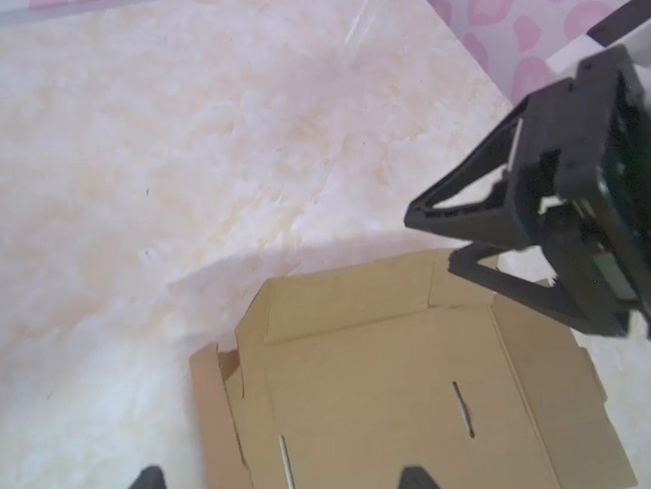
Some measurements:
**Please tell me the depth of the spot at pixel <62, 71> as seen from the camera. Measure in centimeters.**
Somewhere near 30.1 cm.

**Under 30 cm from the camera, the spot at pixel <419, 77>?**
No

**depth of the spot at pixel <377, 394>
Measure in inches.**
Its depth is about 11.7 in.

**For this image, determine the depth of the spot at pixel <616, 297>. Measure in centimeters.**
I'd estimate 17.2 cm.

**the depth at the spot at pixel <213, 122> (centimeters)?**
It's about 33.8 cm away.

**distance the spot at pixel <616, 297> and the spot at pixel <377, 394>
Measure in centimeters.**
They're about 17.0 cm apart.

